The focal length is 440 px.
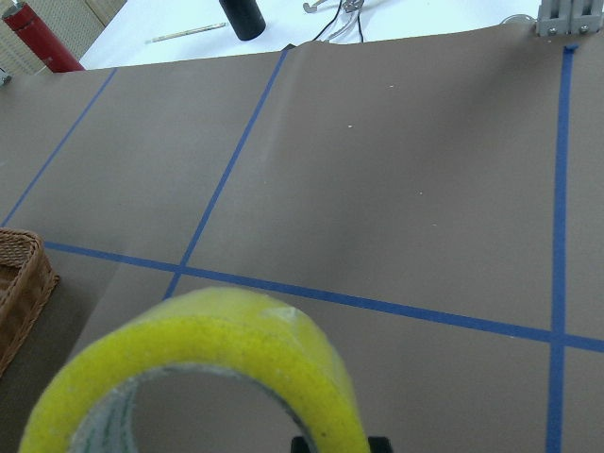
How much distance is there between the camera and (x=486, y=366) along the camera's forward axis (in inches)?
14.00

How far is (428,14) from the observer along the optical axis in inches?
31.35

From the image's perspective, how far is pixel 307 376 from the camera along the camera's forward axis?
0.11 meters

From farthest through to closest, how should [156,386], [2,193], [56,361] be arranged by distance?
[2,193] → [56,361] → [156,386]

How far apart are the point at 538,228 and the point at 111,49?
118.1 centimetres

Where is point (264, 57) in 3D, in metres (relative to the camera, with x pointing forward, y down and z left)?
(0.719, -0.277, 0.062)

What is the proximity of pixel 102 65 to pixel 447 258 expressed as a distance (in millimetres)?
1095

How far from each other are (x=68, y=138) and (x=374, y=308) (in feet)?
2.23

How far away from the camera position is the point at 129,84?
834 mm

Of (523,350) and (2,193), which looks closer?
(523,350)

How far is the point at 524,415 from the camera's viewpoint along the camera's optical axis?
0.33 m

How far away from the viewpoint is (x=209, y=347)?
4.20 inches

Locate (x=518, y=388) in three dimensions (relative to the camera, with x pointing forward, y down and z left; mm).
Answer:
(339, 128, -169)

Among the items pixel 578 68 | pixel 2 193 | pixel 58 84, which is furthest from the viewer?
pixel 58 84

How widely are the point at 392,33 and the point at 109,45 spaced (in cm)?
82.3

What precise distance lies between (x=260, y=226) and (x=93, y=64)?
0.94 meters

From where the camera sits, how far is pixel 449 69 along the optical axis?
0.56m

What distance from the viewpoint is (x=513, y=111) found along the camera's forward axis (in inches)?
19.07

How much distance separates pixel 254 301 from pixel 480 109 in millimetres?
456

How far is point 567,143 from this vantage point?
44.0 centimetres

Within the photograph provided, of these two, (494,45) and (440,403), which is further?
(494,45)

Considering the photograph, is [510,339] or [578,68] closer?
[510,339]

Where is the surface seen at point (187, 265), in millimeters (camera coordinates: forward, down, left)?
(531, 50, 140)
